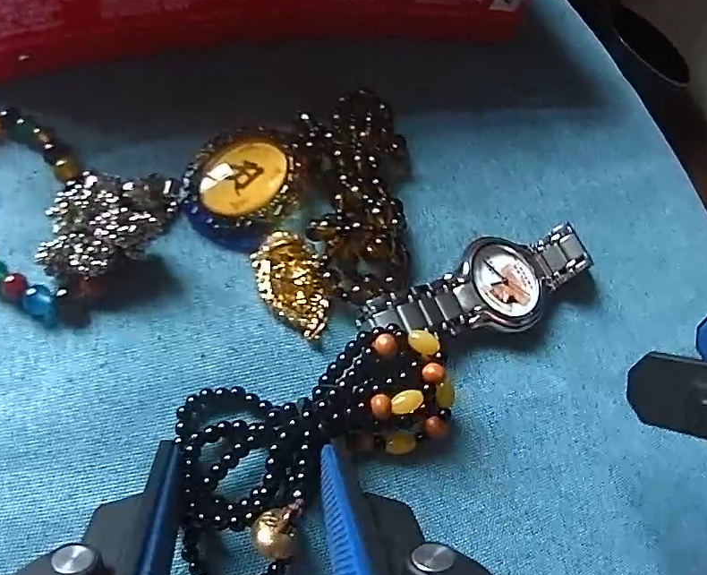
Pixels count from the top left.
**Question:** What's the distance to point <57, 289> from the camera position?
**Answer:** Approx. 12.9 cm

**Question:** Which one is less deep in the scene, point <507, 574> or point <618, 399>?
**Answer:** Point <507, 574>

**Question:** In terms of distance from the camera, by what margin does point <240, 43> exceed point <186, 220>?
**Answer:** Approx. 3.7 cm

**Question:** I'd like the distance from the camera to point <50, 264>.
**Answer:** Approx. 12.5 cm

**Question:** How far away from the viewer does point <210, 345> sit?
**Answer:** Approx. 13.6 cm

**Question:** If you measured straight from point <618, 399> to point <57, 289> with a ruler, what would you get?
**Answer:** Approx. 17.5 cm

